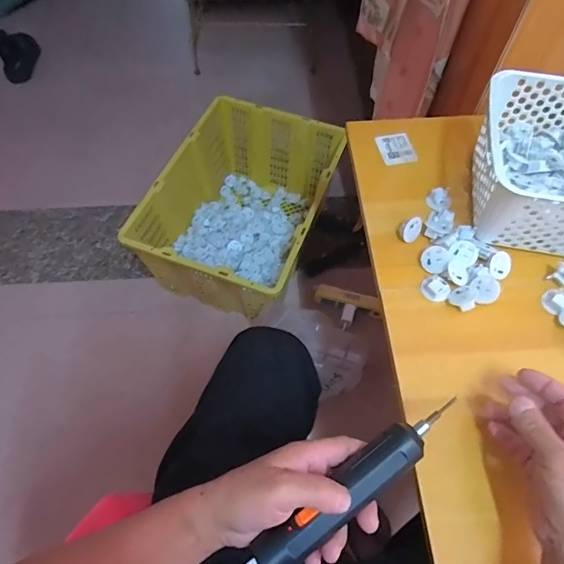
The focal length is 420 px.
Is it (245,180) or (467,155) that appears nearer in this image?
(467,155)

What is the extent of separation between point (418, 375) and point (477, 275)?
0.479 ft

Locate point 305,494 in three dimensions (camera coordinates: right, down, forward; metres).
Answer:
(0.017, 0.159, 0.316)

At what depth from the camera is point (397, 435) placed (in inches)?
14.16

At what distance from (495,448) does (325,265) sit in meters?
0.725

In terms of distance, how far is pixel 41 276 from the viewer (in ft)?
3.498

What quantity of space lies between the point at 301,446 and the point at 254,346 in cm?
22.2

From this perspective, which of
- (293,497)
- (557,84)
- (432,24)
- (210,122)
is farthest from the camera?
(210,122)

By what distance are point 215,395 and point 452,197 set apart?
41.6cm

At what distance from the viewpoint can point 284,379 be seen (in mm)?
575

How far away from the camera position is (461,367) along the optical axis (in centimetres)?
45.3

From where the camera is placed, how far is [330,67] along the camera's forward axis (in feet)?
5.057

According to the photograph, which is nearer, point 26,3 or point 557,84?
point 557,84

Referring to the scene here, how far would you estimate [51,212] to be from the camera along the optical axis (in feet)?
4.001

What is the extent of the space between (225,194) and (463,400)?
0.916 metres

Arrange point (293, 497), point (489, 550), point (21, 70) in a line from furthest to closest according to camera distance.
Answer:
point (21, 70), point (489, 550), point (293, 497)

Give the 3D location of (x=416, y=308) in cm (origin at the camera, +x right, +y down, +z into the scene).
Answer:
(15.8, 3.1, 49.5)

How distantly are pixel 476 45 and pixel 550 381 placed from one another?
580 millimetres

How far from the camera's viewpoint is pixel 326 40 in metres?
1.478

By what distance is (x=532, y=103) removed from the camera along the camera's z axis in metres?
0.548

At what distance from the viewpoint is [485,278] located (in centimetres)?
48.8

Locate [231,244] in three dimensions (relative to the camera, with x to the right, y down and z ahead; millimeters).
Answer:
(-124, -92, 1034)
